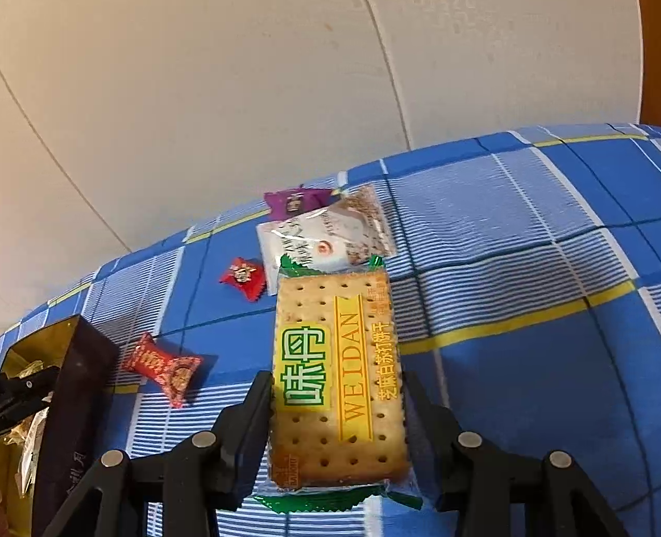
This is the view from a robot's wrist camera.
The picture puts point (315,244) at a depth of 21 cm.
Point (319,416) and point (371,415) sit about 2 cm from each other.
Relative to the camera, point (359,111) sits at a depth of 29 cm.
Out of point (192,332) and point (311,383), the one further from the camera is point (192,332).
Straight-line distance, point (357,523) to point (311,383): 7 cm.
The distance from the camera to point (357,523) is 11 cm.
In camera coordinates, point (371,415) has a depth of 10 cm.
